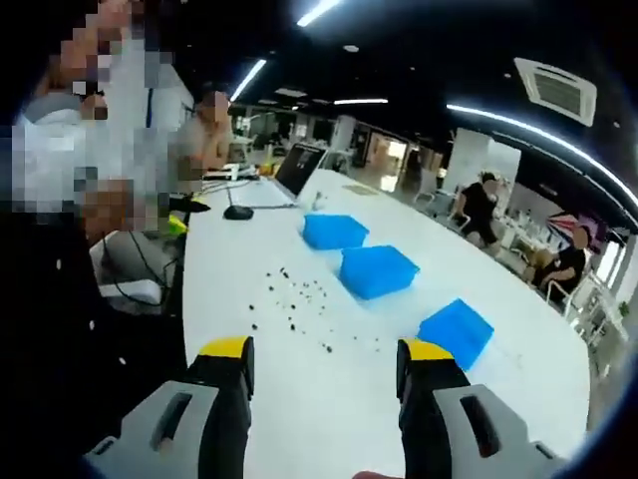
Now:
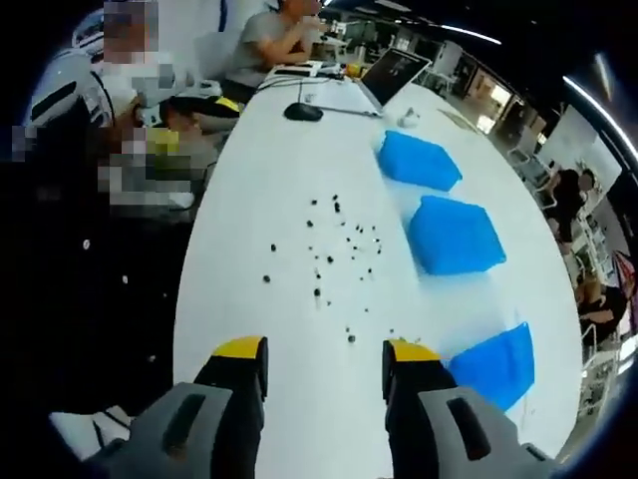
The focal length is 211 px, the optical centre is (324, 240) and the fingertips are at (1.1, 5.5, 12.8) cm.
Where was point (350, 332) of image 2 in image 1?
[327, 346]
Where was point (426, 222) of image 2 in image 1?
[351, 267]
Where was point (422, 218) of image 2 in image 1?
[347, 266]
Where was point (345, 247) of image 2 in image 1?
[301, 297]
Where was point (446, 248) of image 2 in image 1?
[372, 280]
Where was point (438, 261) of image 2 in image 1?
[369, 290]
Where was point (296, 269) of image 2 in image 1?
[272, 317]
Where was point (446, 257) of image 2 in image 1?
[374, 285]
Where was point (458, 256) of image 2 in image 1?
[383, 282]
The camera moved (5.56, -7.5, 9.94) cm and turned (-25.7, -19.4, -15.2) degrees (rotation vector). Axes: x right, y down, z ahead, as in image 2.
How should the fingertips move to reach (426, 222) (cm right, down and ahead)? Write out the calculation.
In image 1: (351, 267)
Lens distortion: too large to triangulate
Depth ≈ 28.7 cm
Right of the camera ≈ 15.1 cm
Down from the camera ≈ -2.8 cm
From the fingertips = (right, down, depth) - fingertips = (15.1, -2.8, 28.7) - (1.1, 5.5, 12.8) = (14.0, -8.3, 15.9) cm
Between the fingers? no
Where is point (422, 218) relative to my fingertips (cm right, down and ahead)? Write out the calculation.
In image 1: (347, 266)
Lens distortion: too large to triangulate
Depth ≈ 29.7 cm
Right of the camera ≈ 15.0 cm
Down from the camera ≈ -3.5 cm
From the fingertips = (right, down, depth) - fingertips = (15.0, -3.5, 29.7) - (1.1, 5.5, 12.8) = (13.9, -9.0, 16.9) cm
Between the fingers? no
